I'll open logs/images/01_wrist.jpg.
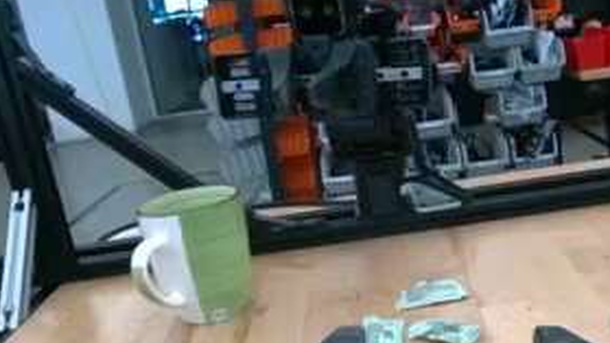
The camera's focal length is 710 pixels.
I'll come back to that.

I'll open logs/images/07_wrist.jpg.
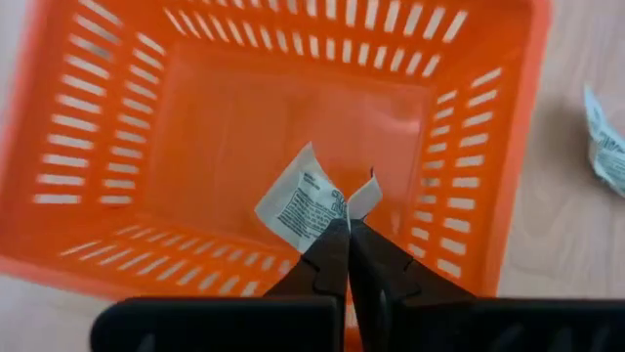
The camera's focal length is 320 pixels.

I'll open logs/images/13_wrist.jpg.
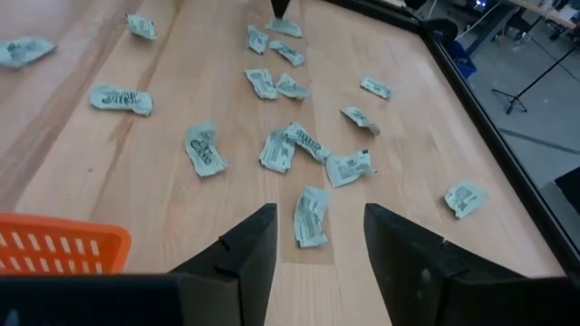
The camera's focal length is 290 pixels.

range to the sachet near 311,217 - 25.8 centimeters
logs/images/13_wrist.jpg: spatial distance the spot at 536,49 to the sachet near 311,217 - 592.6 centimeters
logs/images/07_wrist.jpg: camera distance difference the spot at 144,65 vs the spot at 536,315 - 11.0 centimeters
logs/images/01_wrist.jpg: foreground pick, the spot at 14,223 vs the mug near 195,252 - The mug near 195,252
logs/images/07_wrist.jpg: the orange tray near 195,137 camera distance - 15.3 centimeters
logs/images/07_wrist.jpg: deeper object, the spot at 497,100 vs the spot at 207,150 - The spot at 207,150
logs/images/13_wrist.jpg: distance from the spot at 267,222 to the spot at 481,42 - 333.3 centimeters
